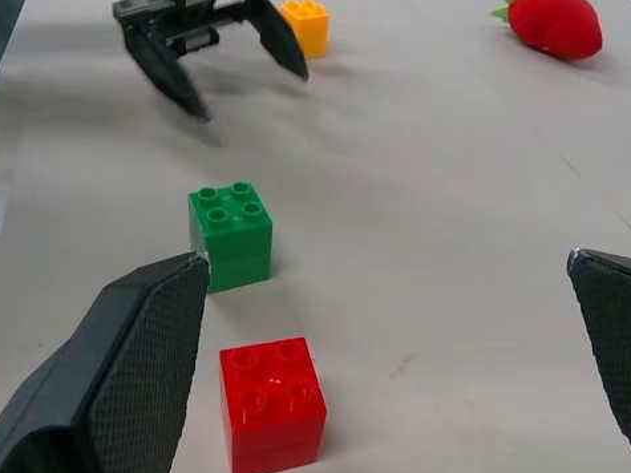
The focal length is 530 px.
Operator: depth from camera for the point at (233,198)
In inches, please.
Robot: 9.4 inches
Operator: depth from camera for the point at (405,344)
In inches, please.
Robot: 9.0 inches
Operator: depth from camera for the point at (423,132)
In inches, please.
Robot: 14.4 inches
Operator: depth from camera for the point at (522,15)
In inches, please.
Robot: 19.8 inches
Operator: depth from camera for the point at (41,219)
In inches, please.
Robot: 10.4 inches
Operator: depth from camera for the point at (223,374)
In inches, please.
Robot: 7.0 inches
